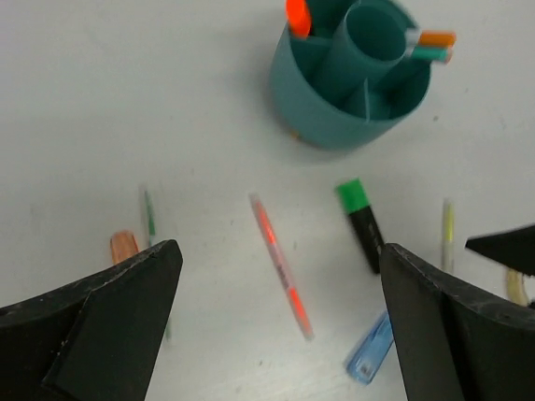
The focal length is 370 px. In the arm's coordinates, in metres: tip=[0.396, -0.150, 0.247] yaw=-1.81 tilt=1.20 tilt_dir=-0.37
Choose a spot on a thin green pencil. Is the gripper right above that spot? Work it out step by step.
Thin green pencil: pixel (151, 227)
Where the gripper would land: (214, 290)
Error right in the picture ~ -0.063 m
Error up in the picture ~ 0.056 m
Picture right, in the arm's axes = (cos(yaw), sin(yaw)) = (cos(-1.81), sin(-1.81)) = (-0.237, -0.972)
Picture up, in the arm's axes = (-sin(yaw), cos(yaw)) = (0.972, -0.237)
Move = error right * picture right + error up * picture up = -0.063 * (-0.237, -0.972) + 0.056 * (0.972, -0.237) = (0.069, 0.048) m
Goal = tip + move = (0.396, -0.150) + (0.069, 0.048) = (0.465, -0.102) m
Distance to move = sqrt(0.069**2 + 0.048**2) = 0.084 m
Lined up (within 0.02 m)? 0.084 >= 0.02, so no
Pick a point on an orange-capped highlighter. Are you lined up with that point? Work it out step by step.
Orange-capped highlighter: pixel (299, 14)
Where the gripper would land: (214, 290)
Error right in the picture ~ 0.039 m
Error up in the picture ~ 0.215 m
Picture right, in the arm's axes = (cos(yaw), sin(yaw)) = (cos(-1.81), sin(-1.81)) = (-0.237, -0.972)
Picture up, in the arm's axes = (-sin(yaw), cos(yaw)) = (0.972, -0.237)
Move = error right * picture right + error up * picture up = 0.039 * (-0.237, -0.972) + 0.215 * (0.972, -0.237) = (0.200, -0.089) m
Goal = tip + move = (0.396, -0.150) + (0.200, -0.089) = (0.596, -0.239) m
Distance to move = sqrt(0.200**2 + (-0.089)**2) = 0.219 m
Lined up (within 0.02 m)? 0.219 >= 0.02, so no
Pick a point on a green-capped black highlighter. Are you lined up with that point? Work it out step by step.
Green-capped black highlighter: pixel (362, 222)
Where the gripper would land: (214, 290)
Error right in the picture ~ 0.149 m
Error up in the picture ~ 0.073 m
Picture right, in the arm's axes = (cos(yaw), sin(yaw)) = (cos(-1.81), sin(-1.81)) = (-0.237, -0.972)
Picture up, in the arm's axes = (-sin(yaw), cos(yaw)) = (0.972, -0.237)
Move = error right * picture right + error up * picture up = 0.149 * (-0.237, -0.972) + 0.073 * (0.972, -0.237) = (0.036, -0.162) m
Goal = tip + move = (0.396, -0.150) + (0.036, -0.162) = (0.432, -0.312) m
Distance to move = sqrt(0.036**2 + (-0.162)**2) = 0.166 m
Lined up (within 0.02 m)? 0.166 >= 0.02, so no
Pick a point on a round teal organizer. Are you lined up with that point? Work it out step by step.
Round teal organizer: pixel (350, 75)
Where the gripper would land: (214, 290)
Error right in the picture ~ 0.097 m
Error up in the picture ~ 0.186 m
Picture right, in the arm's axes = (cos(yaw), sin(yaw)) = (cos(-1.81), sin(-1.81)) = (-0.237, -0.972)
Picture up, in the arm's axes = (-sin(yaw), cos(yaw)) = (0.972, -0.237)
Move = error right * picture right + error up * picture up = 0.097 * (-0.237, -0.972) + 0.186 * (0.972, -0.237) = (0.158, -0.138) m
Goal = tip + move = (0.396, -0.150) + (0.158, -0.138) = (0.554, -0.288) m
Distance to move = sqrt(0.158**2 + (-0.138)**2) = 0.210 m
Lined up (within 0.02 m)? 0.210 >= 0.02, so no
